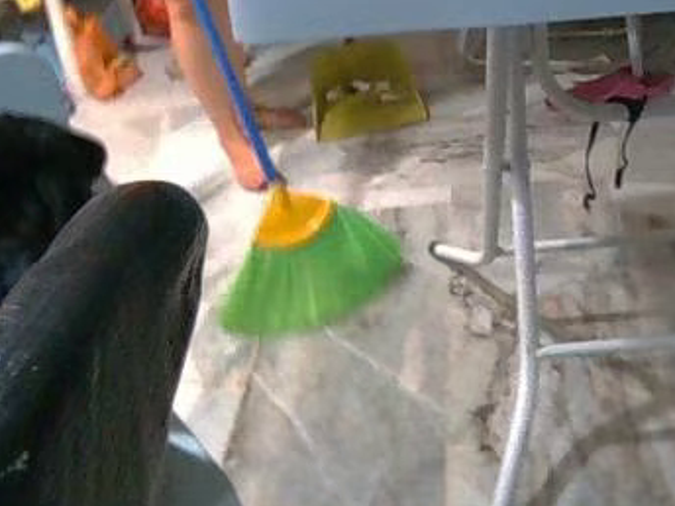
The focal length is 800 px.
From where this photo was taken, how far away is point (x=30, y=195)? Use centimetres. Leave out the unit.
56.8
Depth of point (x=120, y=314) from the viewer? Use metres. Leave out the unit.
0.076
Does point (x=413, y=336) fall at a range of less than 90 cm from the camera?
no
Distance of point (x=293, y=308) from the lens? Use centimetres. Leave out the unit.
131.5
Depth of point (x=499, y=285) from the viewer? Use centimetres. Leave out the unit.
132.1
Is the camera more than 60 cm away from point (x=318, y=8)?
no
